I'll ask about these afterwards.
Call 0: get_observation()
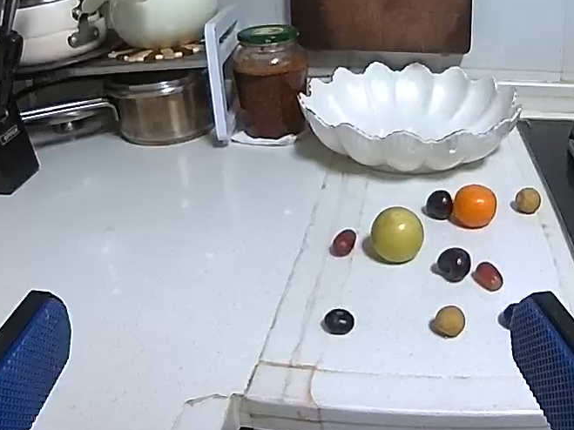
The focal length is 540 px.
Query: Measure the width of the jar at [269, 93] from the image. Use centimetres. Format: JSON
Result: {"estimate_cm": 9.4}
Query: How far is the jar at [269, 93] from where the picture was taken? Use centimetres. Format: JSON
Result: {"estimate_cm": 70.1}
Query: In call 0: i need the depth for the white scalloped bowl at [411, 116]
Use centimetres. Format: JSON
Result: {"estimate_cm": 75.7}
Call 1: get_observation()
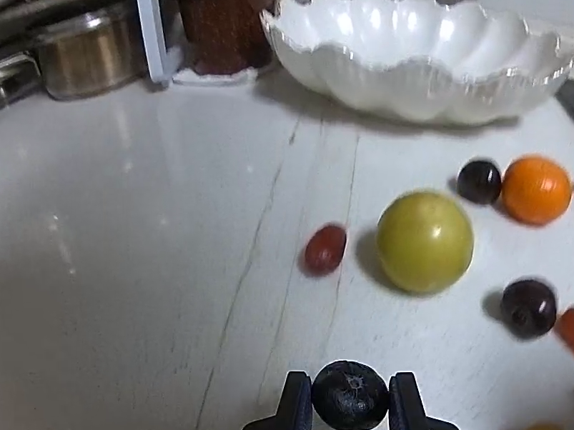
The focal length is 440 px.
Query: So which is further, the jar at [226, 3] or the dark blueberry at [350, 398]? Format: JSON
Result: {"estimate": "jar"}
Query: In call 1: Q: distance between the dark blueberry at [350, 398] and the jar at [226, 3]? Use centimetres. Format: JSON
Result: {"estimate_cm": 37.3}
